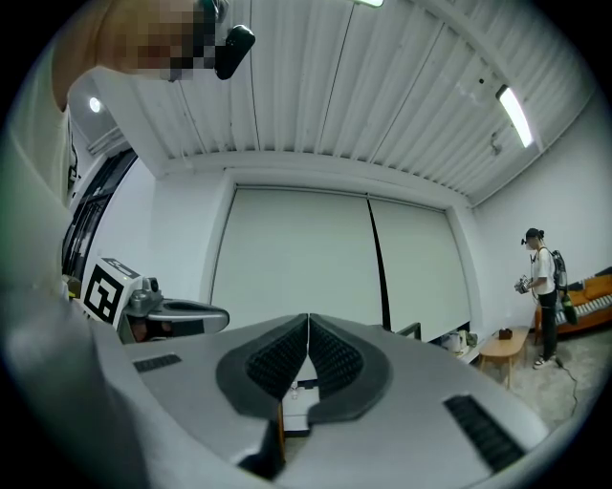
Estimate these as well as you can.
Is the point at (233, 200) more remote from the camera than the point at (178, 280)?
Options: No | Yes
Yes
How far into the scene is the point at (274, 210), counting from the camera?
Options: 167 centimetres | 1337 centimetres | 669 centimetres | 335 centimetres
167 centimetres
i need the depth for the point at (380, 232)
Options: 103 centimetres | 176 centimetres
176 centimetres
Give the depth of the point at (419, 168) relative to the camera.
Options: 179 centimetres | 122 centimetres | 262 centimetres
179 centimetres
